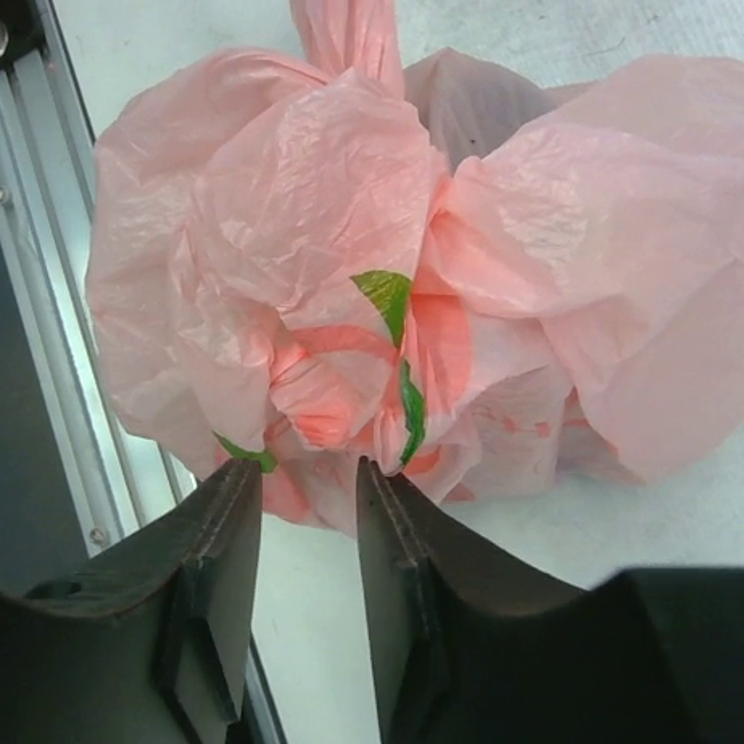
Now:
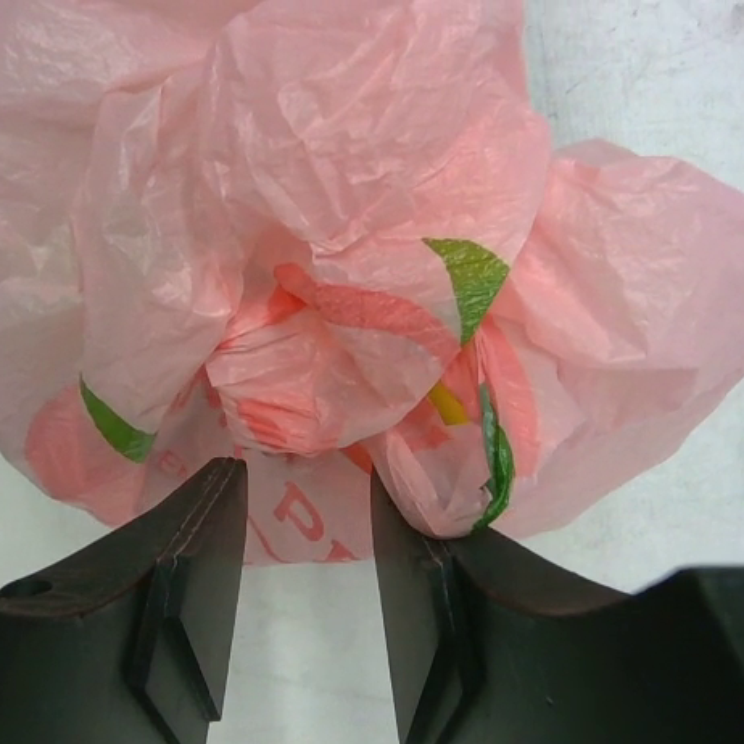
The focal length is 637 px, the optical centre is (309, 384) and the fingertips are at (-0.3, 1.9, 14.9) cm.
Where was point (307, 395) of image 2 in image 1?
[337, 402]
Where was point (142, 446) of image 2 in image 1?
[262, 461]
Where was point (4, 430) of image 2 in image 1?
[199, 467]
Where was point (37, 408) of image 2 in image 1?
[212, 448]
